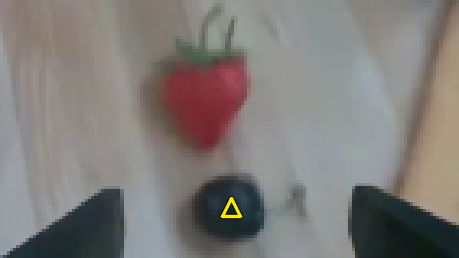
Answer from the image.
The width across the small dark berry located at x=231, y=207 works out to twenty-five millimetres.
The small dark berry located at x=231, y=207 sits one hundred seventy-five millimetres from the camera.
